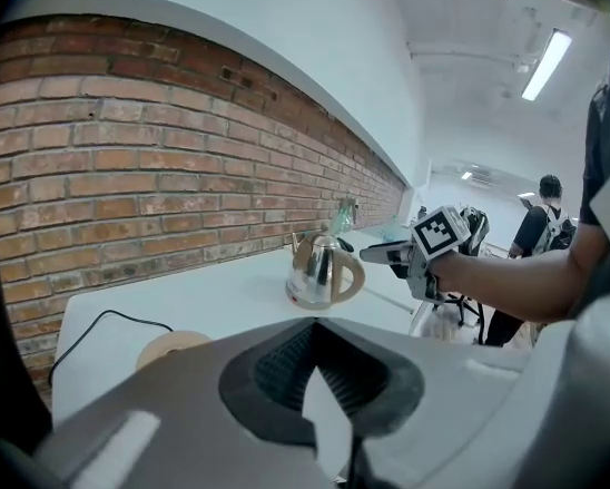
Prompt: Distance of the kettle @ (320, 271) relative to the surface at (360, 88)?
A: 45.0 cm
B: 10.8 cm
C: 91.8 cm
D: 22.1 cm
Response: C

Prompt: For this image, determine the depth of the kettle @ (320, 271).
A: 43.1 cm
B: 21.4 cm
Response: A

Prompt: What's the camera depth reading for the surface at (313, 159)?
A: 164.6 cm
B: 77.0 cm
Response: B

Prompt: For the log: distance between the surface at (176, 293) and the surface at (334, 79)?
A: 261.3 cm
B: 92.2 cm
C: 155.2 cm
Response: B

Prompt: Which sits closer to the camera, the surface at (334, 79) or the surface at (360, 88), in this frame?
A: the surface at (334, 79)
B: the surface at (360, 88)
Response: A

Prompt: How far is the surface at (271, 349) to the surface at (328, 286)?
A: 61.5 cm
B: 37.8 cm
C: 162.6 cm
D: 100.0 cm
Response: B

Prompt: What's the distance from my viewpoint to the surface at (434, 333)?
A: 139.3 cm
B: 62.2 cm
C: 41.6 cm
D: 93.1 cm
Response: A

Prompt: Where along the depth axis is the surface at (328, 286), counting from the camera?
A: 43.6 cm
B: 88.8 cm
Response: A

